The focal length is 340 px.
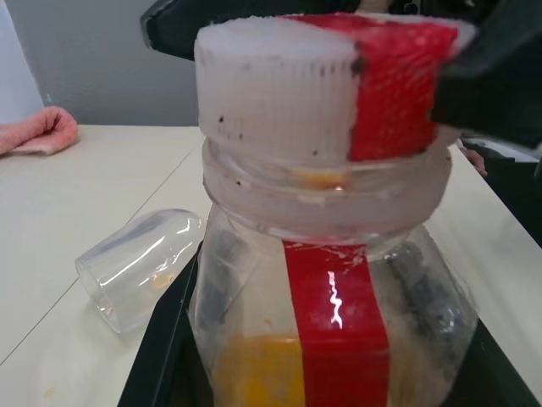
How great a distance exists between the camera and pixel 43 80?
66.9 centimetres

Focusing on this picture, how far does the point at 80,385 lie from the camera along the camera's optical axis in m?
0.20

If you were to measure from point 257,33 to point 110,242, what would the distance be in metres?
0.20

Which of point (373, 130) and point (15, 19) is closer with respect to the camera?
point (373, 130)

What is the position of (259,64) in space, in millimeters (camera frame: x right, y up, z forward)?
(-2, 25, 58)

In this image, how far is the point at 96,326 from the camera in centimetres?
23.4

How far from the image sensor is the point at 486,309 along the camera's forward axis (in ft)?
0.77

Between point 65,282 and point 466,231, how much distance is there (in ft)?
1.18

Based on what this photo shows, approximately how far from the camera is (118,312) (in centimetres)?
21.2

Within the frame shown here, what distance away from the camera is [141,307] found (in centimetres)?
22.6

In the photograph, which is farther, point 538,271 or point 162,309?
point 538,271

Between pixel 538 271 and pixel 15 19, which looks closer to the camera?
pixel 538 271

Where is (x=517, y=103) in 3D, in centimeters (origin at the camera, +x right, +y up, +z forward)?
(2.9, 1.2, 3.9)

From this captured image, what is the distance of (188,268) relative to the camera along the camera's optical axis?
0.243 ft

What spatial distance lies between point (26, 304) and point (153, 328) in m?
0.26

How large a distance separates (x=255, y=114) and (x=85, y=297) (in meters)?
0.26

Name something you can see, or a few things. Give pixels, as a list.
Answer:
- stemmed wine glass [139, 265]

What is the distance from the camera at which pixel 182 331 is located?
6.2cm
